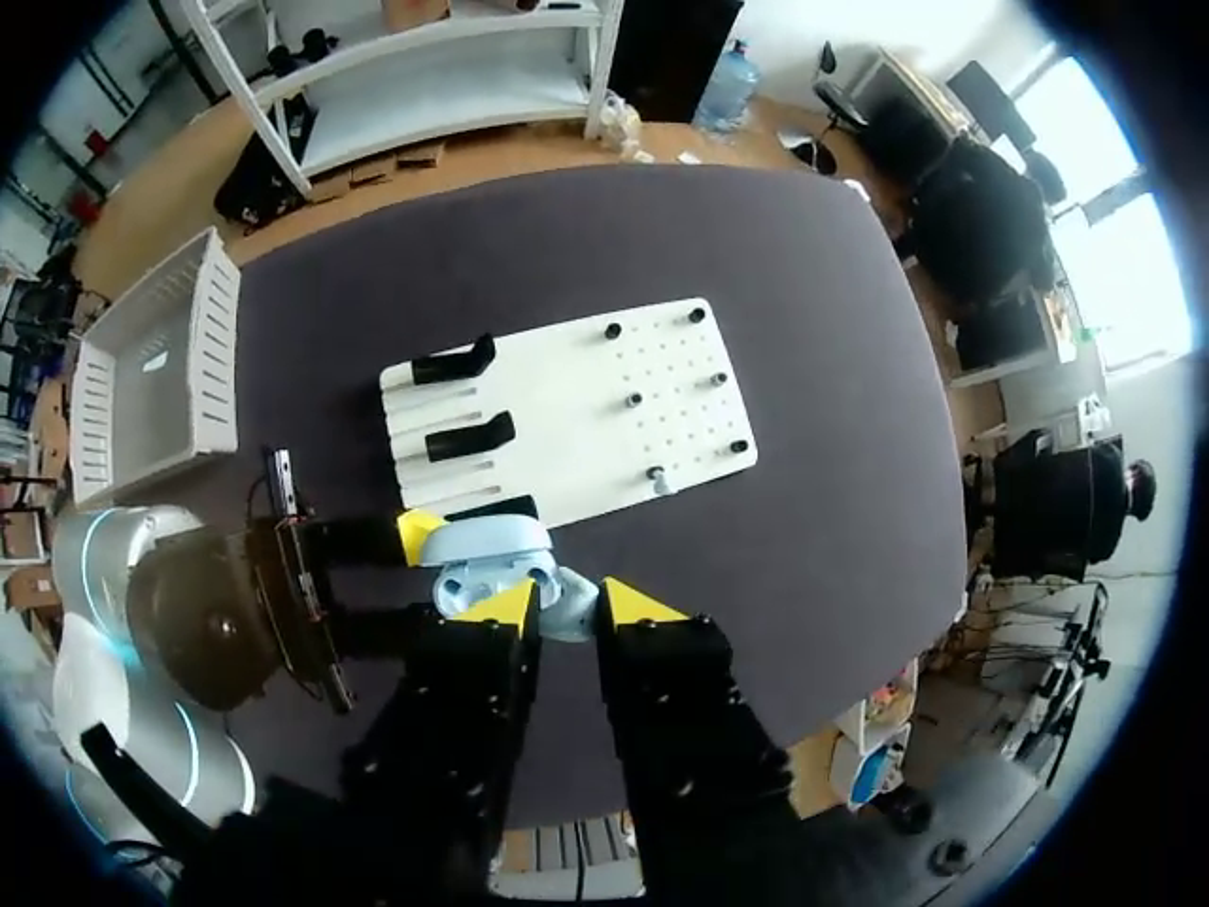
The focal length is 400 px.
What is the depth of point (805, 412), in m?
0.35
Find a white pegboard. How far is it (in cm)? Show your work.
Location: (580, 454)
Endpoints: (542, 329), (590, 515)
Size in the image = sqrt((590 - 542)^2 + (515 - 329)^2) = 192 px
True size ≈ 15.7 cm
Depth = focal length * true size / size in the image = 400 * 15.7 / 192 = 32.7 cm
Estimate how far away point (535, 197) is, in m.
0.35
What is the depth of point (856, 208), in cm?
40.8
